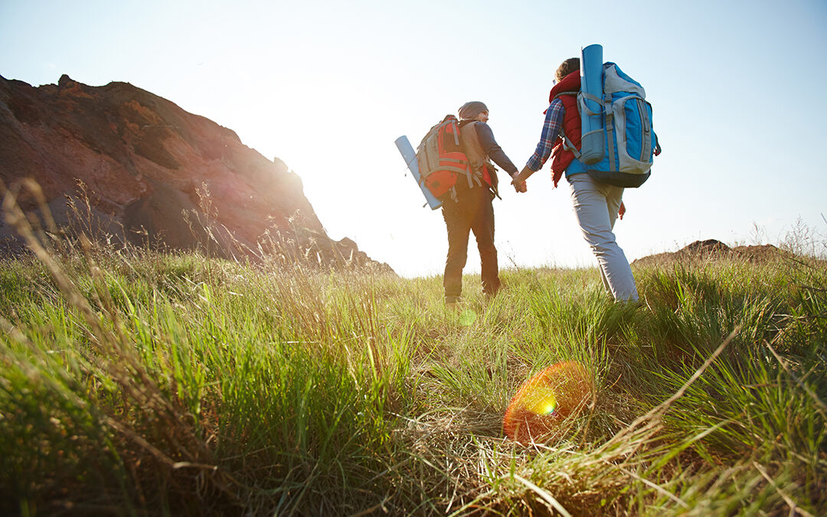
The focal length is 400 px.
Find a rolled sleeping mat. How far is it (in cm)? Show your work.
Position in the image: (591, 105)
Edge pixels: (590, 44), (591, 164)
Size in the image = sqrt((591 - 590)**2 + (164 - 44)**2) = 120 px
True size ~ 67.7 cm
Distance = focal length * true size / size in the image = 400 * 67.7 / 120 = 225.7 cm
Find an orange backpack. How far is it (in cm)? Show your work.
Position in the image: (442, 158)
Edge pixels: (442, 198), (446, 115)
Size in the image = sqrt((446 - 442)**2 + (198 - 115)**2) = 83 px
True size ~ 66.6 cm
Distance = focal length * true size / size in the image = 400 * 66.6 / 83 = 321.0 cm
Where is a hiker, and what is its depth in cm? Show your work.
Position in the image: (581, 184)
Edge pixels: (555, 73), (622, 299)
Size in the image = sqrt((622 - 555)**2 + (299 - 73)**2) = 236 px
True size ~ 141.1 cm
Distance = focal length * true size / size in the image = 400 * 141.1 / 236 = 239.2 cm
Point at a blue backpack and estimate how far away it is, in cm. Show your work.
Position in the image: (617, 130)
Edge pixels: (609, 62), (623, 186)
Size in the image = sqrt((623 - 609)**2 + (186 - 62)**2) = 125 px
True size ~ 69.7 cm
Distance = focal length * true size / size in the image = 400 * 69.7 / 125 = 223.0 cm
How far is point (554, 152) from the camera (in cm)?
262.1
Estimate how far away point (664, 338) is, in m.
1.798
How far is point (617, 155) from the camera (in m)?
2.214
